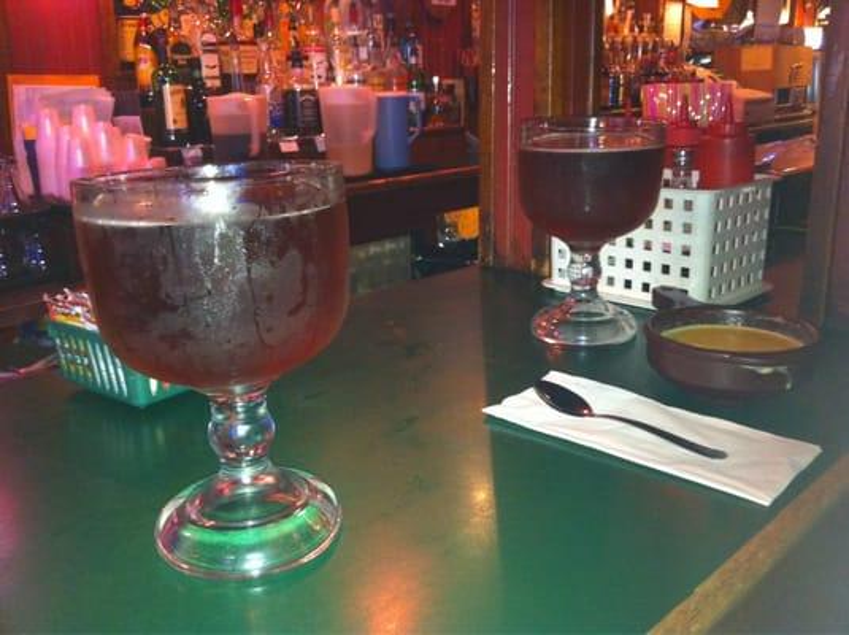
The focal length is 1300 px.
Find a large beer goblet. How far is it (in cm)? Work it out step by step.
Position in the image: (226, 334)
Opposite edges: (200, 169), (257, 575)
Size in the image = sqrt((257 - 200)**2 + (575 - 169)**2) = 410 px
True size ~ 20.7 cm
Depth = focal length * true size / size in the image = 1300 * 20.7 / 410 = 65.6 cm
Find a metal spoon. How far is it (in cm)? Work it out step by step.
Position in the image: (586, 410)
Opposite edges: (533, 388), (724, 457)
Size in the image = sqrt((724 - 533)**2 + (457 - 388)**2) = 203 px
True size ~ 11.7 cm
Depth = focal length * true size / size in the image = 1300 * 11.7 / 203 = 74.9 cm
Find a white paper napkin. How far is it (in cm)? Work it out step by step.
Position in the image: (732, 473)
Opposite edges: (487, 407), (805, 467)
Size in the image = sqrt((805 - 487)**2 + (467 - 407)**2) = 324 px
True size ~ 17.7 cm
Depth = focal length * true size / size in the image = 1300 * 17.7 / 324 = 71.0 cm
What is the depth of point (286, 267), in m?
0.654
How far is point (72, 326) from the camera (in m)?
0.766
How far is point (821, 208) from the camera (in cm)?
84.0
